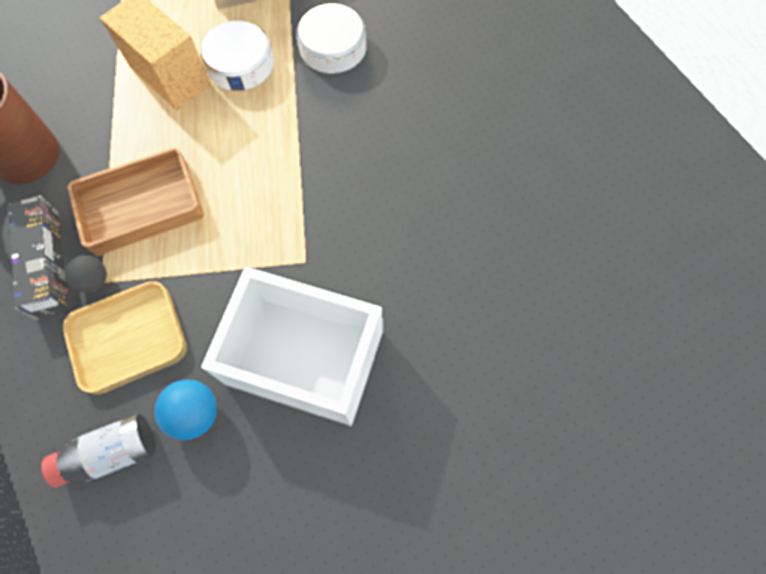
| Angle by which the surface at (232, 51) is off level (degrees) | 0 |
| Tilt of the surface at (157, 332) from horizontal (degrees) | 0 |
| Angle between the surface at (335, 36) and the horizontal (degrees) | 0 |
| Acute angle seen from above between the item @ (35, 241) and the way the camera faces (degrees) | 14 |
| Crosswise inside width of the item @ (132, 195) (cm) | 8 |
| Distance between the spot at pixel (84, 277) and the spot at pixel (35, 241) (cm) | 7 |
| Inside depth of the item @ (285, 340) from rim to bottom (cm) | 7 |
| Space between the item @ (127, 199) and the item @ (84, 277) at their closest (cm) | 1 |
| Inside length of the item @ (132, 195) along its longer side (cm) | 12 |
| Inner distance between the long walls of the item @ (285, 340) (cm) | 9 |
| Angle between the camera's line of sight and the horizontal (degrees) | 69 |
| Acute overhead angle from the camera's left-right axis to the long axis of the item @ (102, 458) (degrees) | 22 |
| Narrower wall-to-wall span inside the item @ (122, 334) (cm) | 9 |
